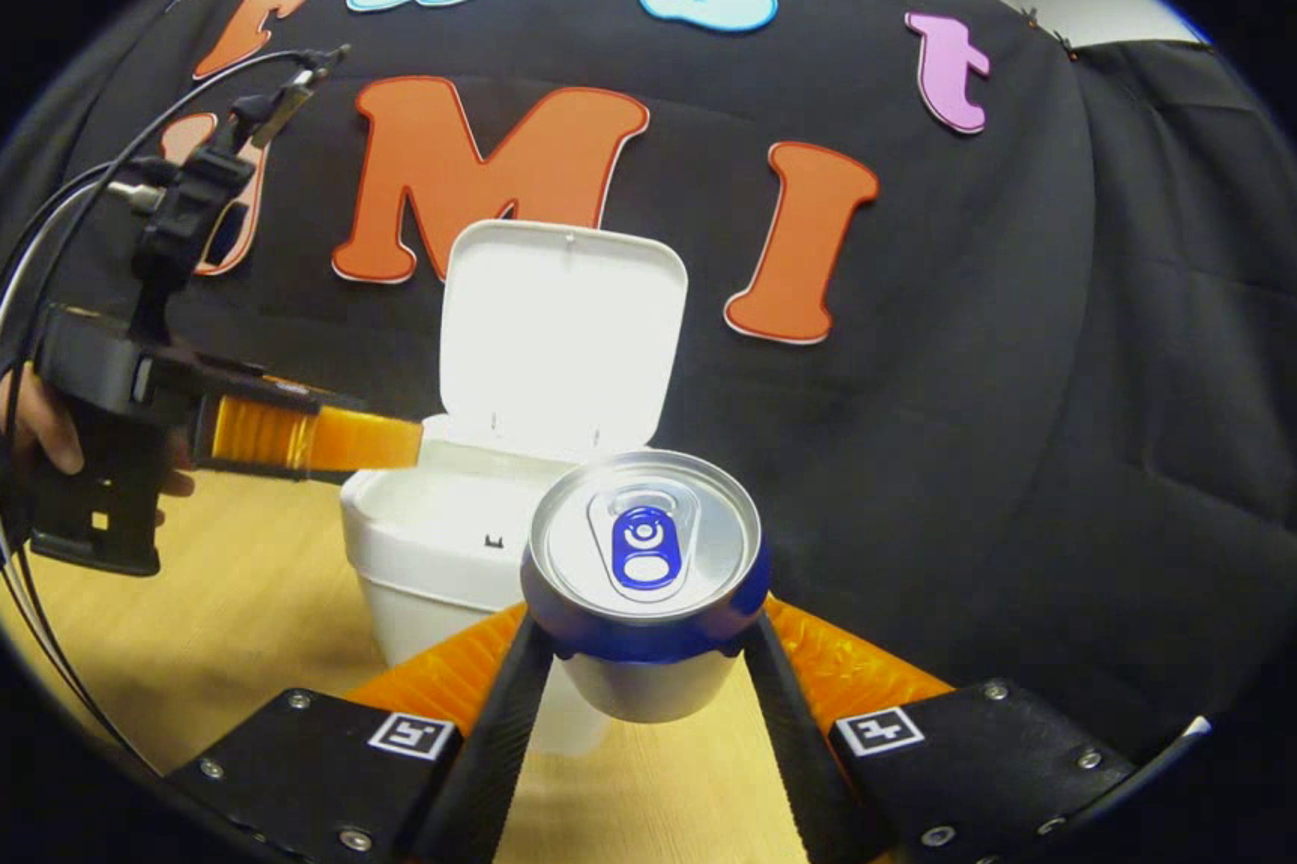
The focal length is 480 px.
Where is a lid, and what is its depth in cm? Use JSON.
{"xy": [565, 292], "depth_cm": 35.1}
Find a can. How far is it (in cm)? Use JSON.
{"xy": [645, 558], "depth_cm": 10.8}
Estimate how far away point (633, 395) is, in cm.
39.2
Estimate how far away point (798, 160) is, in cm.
49.6
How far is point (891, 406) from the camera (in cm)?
68.3
